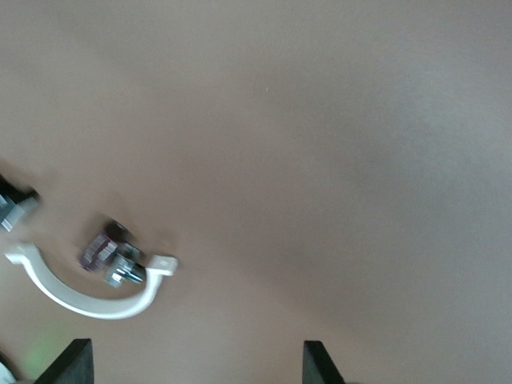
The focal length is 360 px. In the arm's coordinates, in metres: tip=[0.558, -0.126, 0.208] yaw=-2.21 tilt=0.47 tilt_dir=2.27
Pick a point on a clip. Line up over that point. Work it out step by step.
Clip: pixel (98, 308)
Spot straight below the gripper: (233, 176)
Gap right in the image ≈ -0.171 m
Gap up in the image ≈ -0.183 m
Image right, in the arm's axes = (cos(yaw), sin(yaw)) = (cos(-2.21), sin(-2.21)) = (-0.597, -0.803)
Image up, in the arm's axes = (-sin(yaw), cos(yaw)) = (0.803, -0.597)
Move = gap right × image right + gap up × image up = -0.171 × (-0.597, -0.803) + (-0.183) × (0.803, -0.597) = (-0.045, 0.247) m
New position = tip + move = (0.558, -0.126) + (-0.045, 0.247) = (0.513, 0.121) m
Length of the move = √((-0.045)² + 0.247²) = 0.251 m
Lined up already (within 0.02 m)? 0.251 ≥ 0.02, so no
